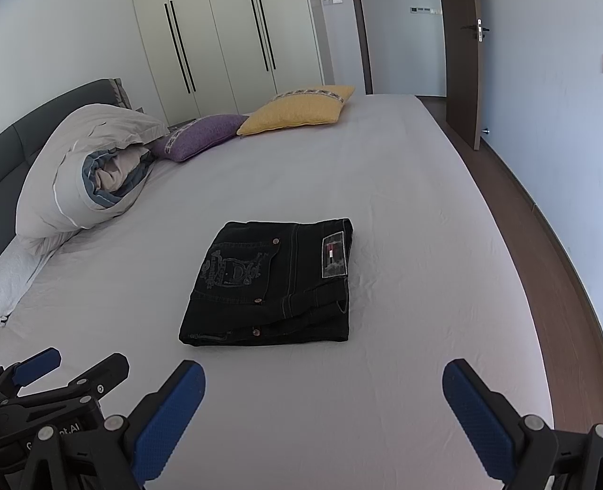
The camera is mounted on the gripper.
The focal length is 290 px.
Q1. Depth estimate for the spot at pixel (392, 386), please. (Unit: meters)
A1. 0.314 m

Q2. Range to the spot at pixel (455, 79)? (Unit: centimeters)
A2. 232.5 cm

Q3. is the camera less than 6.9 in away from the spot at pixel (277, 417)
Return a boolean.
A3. False

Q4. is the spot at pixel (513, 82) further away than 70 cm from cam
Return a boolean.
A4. True

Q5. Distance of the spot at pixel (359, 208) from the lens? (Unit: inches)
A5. 23.6 in

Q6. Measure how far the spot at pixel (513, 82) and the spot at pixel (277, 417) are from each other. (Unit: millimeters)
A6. 2390 mm

